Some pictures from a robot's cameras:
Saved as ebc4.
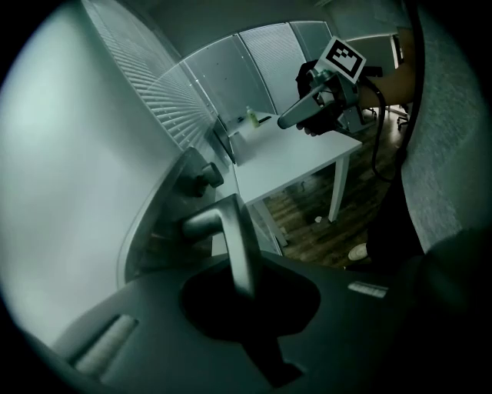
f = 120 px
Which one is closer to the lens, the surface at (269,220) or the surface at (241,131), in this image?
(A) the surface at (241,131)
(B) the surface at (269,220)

B

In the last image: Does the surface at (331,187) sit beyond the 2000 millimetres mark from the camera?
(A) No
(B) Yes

A

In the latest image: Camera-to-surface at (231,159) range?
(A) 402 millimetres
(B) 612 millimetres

B

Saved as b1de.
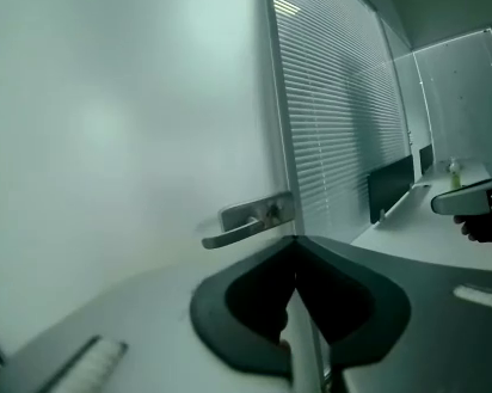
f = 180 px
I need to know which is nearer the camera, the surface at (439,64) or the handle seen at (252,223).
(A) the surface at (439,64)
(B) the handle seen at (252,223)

B

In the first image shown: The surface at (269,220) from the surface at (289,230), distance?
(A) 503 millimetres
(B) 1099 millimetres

A

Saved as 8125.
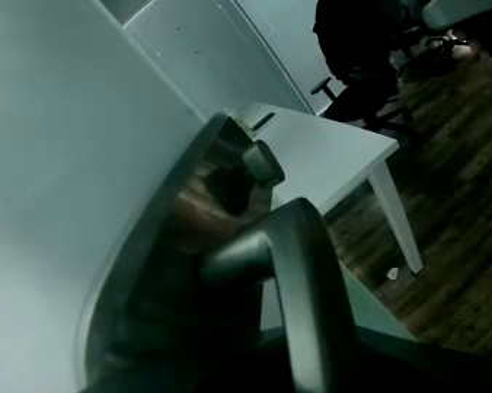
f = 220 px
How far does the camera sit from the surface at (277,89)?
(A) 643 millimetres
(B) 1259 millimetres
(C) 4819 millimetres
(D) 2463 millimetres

D

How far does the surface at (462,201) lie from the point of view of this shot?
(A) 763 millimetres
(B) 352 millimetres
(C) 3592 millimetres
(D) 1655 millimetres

A

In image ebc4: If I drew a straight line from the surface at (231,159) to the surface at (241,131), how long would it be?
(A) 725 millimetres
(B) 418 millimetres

A

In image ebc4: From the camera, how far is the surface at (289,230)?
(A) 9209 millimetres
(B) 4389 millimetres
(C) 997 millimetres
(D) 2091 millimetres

C

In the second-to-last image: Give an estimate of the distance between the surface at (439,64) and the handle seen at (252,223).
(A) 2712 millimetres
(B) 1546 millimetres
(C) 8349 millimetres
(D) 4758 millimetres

A

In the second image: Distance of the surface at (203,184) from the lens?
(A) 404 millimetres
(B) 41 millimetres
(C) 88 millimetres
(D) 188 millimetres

A

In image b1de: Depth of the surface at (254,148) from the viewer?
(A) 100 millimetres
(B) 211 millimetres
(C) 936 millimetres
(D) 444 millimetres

D

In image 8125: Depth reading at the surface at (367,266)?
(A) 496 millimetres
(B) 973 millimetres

B

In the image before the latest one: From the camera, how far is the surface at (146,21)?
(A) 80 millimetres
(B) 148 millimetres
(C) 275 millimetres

C

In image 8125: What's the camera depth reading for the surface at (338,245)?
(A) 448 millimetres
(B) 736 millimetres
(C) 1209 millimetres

C

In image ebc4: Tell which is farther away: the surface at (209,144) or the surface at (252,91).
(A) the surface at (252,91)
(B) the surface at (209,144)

A

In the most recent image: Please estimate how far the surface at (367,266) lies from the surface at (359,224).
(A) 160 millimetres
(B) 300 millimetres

B

